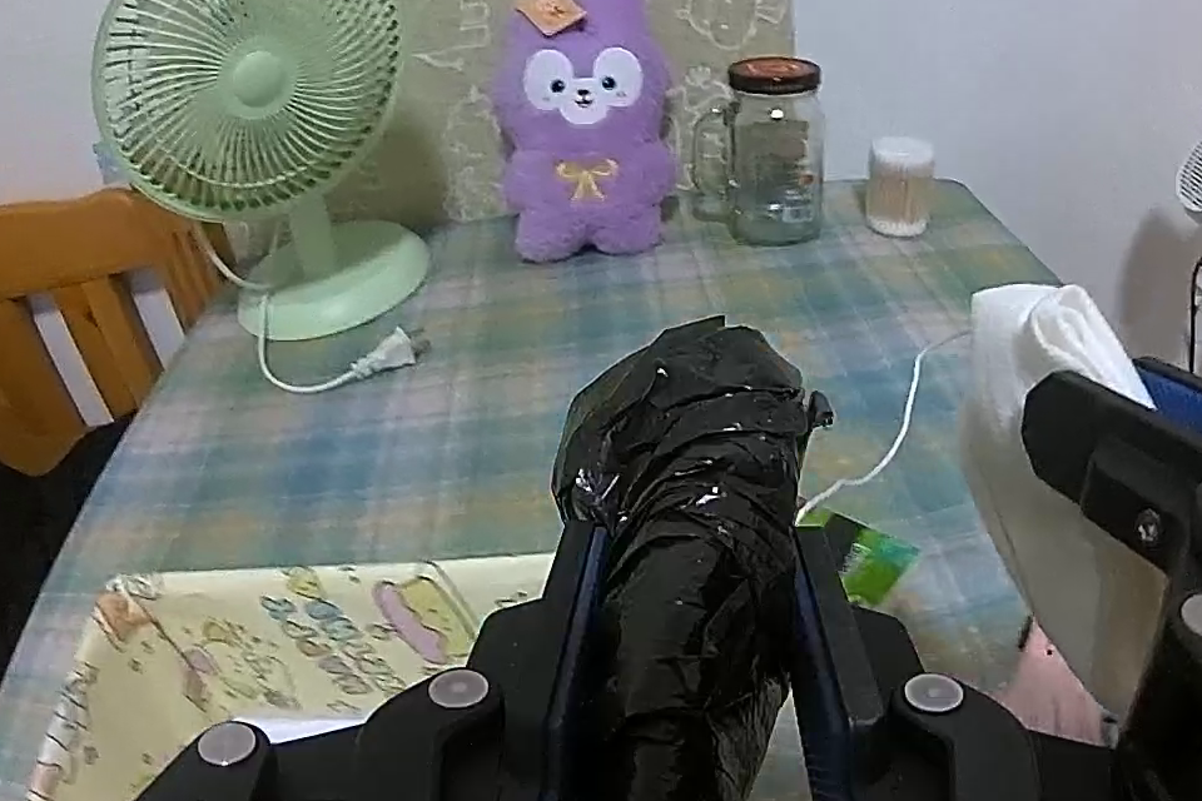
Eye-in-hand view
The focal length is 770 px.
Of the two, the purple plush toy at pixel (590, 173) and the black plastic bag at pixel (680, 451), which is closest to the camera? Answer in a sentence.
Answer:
In this photo, of the purple plush toy at pixel (590, 173) and the black plastic bag at pixel (680, 451), the one closer to the camera is the black plastic bag.
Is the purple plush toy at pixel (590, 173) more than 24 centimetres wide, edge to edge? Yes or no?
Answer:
No.
